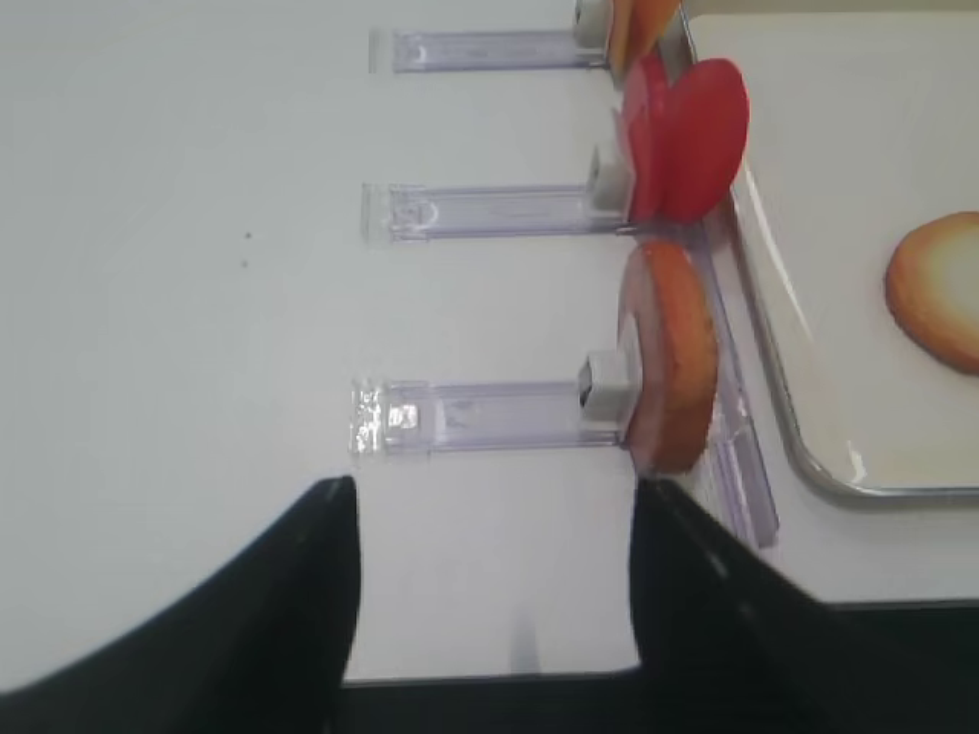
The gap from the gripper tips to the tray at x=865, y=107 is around 44.4 cm.
